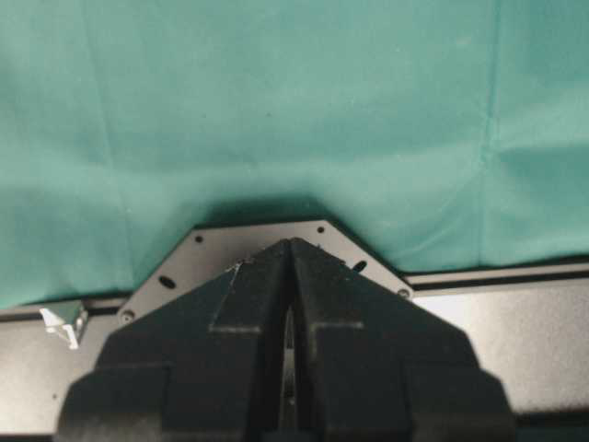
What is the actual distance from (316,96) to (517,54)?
0.109 metres

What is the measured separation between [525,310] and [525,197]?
0.084 m

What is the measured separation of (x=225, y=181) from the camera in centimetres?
34.4

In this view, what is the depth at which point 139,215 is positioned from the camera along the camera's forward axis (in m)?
0.351

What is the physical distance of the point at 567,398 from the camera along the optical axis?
43.3cm

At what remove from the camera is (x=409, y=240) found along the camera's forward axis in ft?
1.201

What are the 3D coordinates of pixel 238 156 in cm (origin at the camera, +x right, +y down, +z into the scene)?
(-2.9, -4.2, 33.7)

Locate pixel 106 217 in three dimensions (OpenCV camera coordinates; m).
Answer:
(-0.108, -0.007, 0.350)

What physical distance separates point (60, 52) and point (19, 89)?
31mm

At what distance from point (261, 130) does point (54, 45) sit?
0.377 ft

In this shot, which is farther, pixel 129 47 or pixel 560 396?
pixel 560 396

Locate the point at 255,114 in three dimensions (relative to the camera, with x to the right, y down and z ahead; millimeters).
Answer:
(-19, -63, 327)

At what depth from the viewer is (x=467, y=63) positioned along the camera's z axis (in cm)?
32.0

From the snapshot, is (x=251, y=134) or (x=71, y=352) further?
(x=71, y=352)

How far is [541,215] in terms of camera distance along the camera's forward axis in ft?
1.187

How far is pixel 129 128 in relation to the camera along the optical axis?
32.7cm

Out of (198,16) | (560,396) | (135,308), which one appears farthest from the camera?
(560,396)

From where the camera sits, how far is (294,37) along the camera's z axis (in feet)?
1.018

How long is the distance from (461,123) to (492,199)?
52 millimetres

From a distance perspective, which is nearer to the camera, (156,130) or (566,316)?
(156,130)

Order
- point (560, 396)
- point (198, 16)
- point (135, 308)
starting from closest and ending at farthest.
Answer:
point (198, 16) < point (135, 308) < point (560, 396)

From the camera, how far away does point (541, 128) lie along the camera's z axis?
0.338 metres

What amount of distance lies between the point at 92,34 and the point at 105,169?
7.3 centimetres
